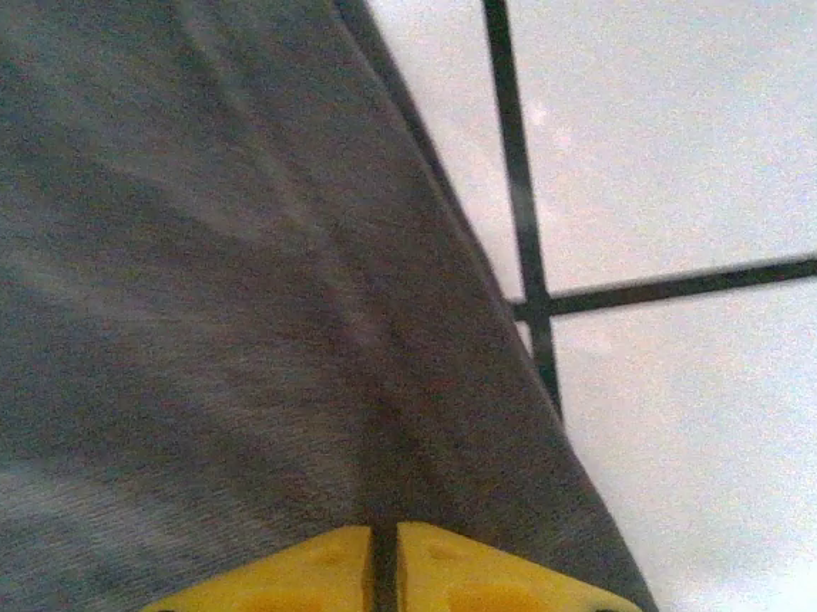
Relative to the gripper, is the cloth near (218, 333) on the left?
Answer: Yes.
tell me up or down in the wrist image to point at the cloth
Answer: Up.
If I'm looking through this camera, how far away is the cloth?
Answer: ~93 millimetres.
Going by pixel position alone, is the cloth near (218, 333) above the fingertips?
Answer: Yes.
